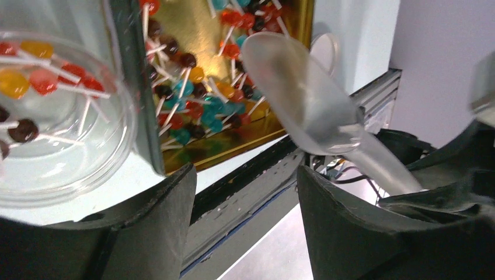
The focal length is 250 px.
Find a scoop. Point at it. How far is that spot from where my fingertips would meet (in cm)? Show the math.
Where the fingertips would meet: pixel (245, 170), depth ~ 14.9 cm
Scoop: pixel (315, 109), depth ~ 19.4 cm
Forward = object depth - fingertip depth = 19.4 - 14.9 = 4.5 cm
Right of the fingertips ~ 5.4 cm
Down from the fingertips ~ -4.2 cm
Total distance = sqrt(forward**2 + right**2 + down**2) = sqrt(4.5**2 + 5.4**2 + (-4.2)**2) = 8.2 cm
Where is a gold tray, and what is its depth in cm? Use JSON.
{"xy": [182, 16], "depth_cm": 20.2}
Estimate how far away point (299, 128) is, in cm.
19.2
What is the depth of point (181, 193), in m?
0.12
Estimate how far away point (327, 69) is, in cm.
38.6
